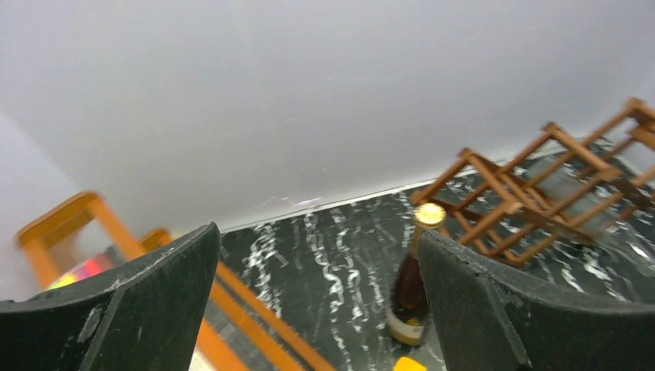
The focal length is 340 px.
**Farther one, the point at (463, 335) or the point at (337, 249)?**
the point at (337, 249)

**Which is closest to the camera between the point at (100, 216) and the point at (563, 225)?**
the point at (100, 216)

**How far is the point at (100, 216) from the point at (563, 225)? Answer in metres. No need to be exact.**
0.67 metres

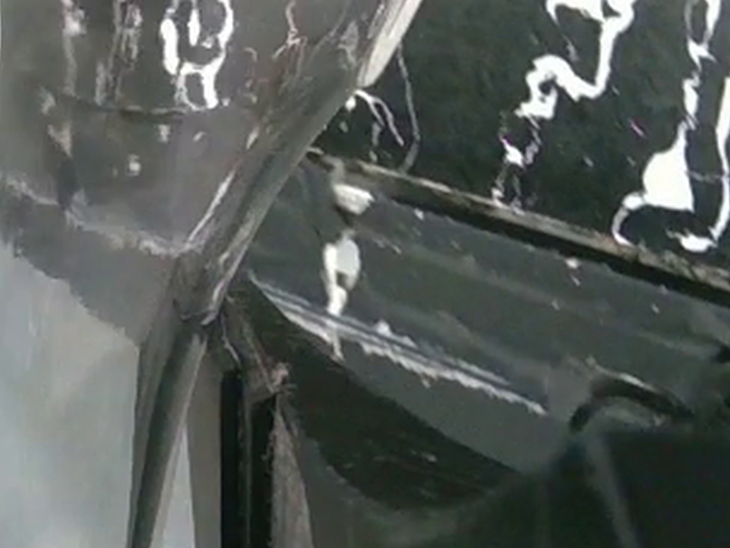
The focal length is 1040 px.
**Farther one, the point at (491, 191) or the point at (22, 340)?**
the point at (491, 191)

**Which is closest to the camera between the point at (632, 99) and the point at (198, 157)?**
the point at (198, 157)

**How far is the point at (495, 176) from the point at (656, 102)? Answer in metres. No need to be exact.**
0.06 metres

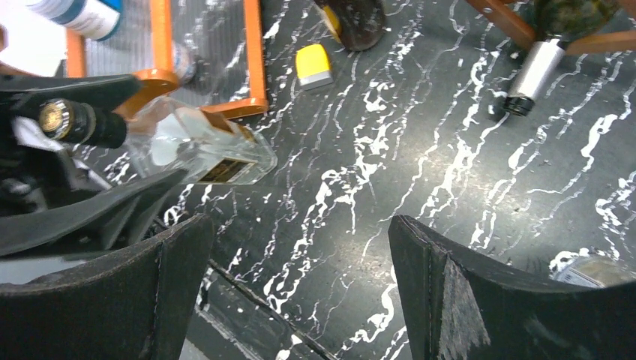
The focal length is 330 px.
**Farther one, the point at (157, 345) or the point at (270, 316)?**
the point at (270, 316)

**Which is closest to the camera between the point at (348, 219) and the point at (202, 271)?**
the point at (202, 271)

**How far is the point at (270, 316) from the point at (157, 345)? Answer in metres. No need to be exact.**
0.40 metres

